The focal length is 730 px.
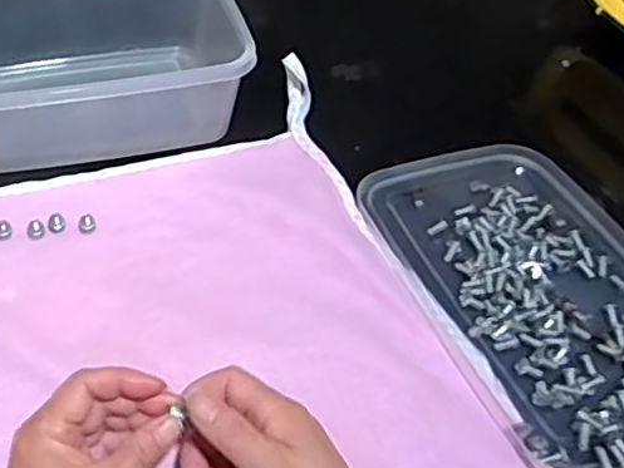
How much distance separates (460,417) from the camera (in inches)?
18.82

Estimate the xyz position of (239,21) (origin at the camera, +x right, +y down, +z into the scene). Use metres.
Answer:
(-0.057, -0.164, 0.557)

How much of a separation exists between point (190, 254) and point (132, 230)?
46 mm

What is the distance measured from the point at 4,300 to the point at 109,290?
0.071 m

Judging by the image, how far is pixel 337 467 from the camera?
15.09 inches

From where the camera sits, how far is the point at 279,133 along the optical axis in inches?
23.77

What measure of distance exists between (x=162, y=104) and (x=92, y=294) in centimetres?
19.0

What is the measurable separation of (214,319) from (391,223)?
0.505ft

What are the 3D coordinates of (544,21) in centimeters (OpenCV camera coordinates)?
(23.2, -22.7, 83.9)

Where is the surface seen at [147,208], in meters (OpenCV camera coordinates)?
(-0.122, -0.018, 0.526)

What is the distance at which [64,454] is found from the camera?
345 millimetres

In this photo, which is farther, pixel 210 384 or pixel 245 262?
pixel 245 262

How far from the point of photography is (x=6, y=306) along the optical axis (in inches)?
17.91

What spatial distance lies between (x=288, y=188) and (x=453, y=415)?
0.618ft

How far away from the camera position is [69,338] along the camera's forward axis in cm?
45.3

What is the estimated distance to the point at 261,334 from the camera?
484 mm

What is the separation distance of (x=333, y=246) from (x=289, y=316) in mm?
65

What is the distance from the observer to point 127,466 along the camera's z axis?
35.7 cm

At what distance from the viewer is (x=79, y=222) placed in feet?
1.655
